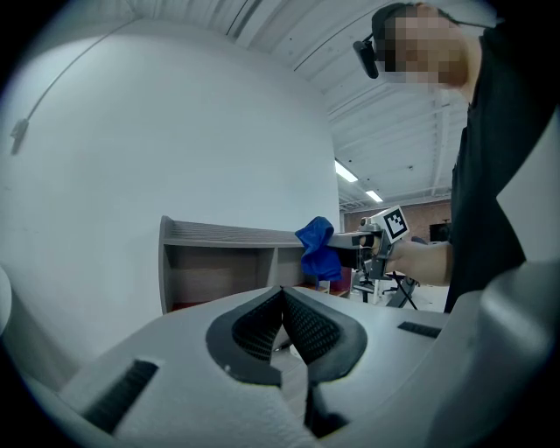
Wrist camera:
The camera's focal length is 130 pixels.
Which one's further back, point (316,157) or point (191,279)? point (316,157)
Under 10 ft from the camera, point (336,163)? yes
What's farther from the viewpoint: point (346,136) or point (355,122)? point (346,136)
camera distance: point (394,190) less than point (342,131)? no
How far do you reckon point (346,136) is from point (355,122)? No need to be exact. 1 ft
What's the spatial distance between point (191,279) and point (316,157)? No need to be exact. 3 ft
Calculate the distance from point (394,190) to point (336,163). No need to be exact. 11 ft
